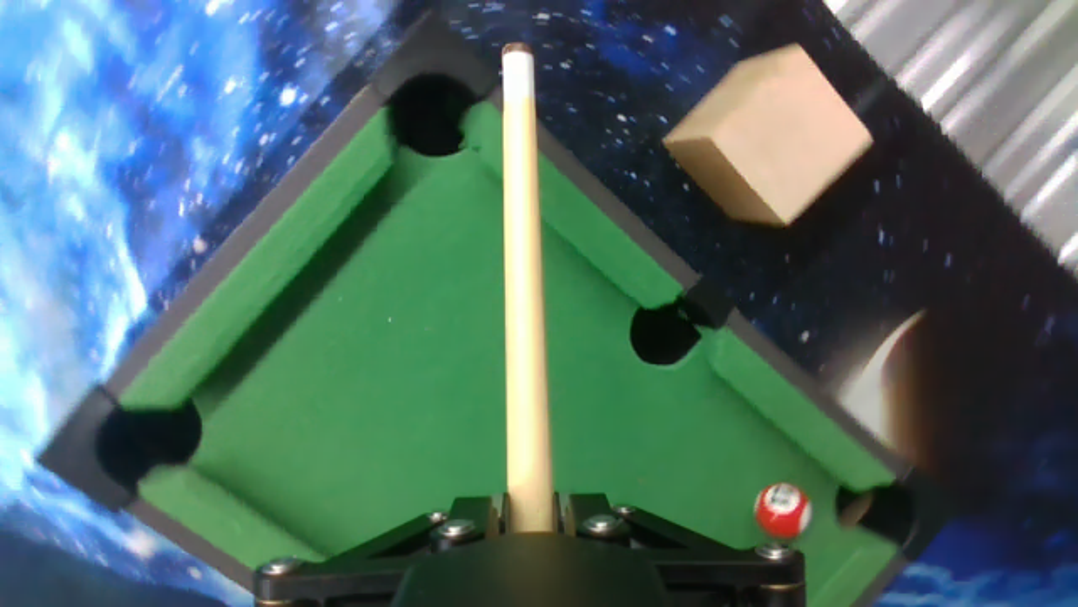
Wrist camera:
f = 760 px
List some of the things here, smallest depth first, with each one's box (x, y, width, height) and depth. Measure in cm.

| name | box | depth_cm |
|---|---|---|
| green mini pool table | [42, 19, 896, 588] | 33.3 |
| wooden block | [664, 46, 209, 180] | 34.5 |
| red billiard ball | [755, 482, 57, 58] | 36.2 |
| corrugated metal sheet | [827, 0, 251, 270] | 42.7 |

